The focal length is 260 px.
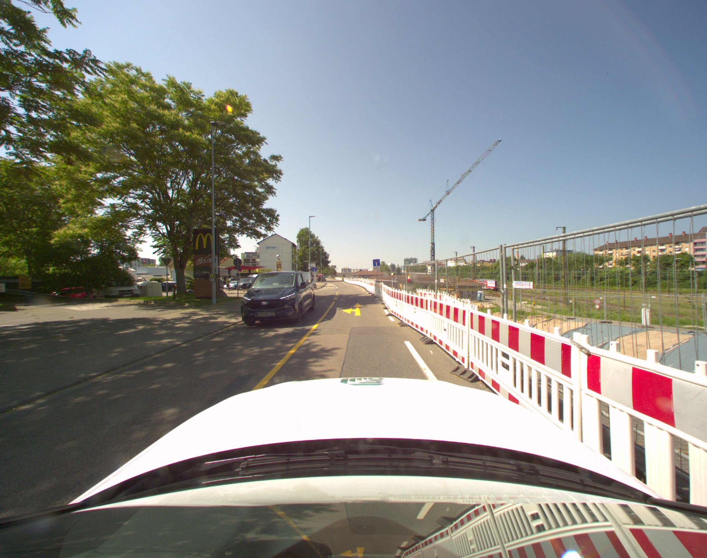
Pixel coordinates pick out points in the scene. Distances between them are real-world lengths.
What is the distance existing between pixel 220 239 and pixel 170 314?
7446 millimetres

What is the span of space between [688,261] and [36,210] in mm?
33620

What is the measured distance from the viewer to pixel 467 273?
5099 mm

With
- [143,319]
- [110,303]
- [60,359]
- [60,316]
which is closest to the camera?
[60,359]

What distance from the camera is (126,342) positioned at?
6.65 m

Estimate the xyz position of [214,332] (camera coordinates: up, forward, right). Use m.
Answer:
(-1.69, 8.26, -4.49)

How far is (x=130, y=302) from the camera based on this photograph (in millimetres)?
16320

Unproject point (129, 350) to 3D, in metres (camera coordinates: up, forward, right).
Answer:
(-1.62, 5.92, -5.12)

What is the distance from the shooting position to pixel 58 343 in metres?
6.45

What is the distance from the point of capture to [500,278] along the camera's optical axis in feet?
12.9

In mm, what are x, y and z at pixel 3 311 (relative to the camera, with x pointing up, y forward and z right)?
(-1667, 12974, -17389)

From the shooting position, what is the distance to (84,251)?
60.0 ft

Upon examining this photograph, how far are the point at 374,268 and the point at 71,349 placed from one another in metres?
18.6

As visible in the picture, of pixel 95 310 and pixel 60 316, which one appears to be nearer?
pixel 60 316

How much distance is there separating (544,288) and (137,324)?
1144 centimetres

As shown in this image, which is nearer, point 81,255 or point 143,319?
point 143,319

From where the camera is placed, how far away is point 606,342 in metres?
15.4

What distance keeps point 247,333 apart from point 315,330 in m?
2.08

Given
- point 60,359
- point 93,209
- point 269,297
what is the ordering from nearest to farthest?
point 60,359 < point 269,297 < point 93,209

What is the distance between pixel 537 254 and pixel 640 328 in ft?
62.4

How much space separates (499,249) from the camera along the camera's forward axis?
13.0 ft

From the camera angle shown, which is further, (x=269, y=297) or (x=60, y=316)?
(x=60, y=316)

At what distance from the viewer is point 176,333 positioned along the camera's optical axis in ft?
25.7
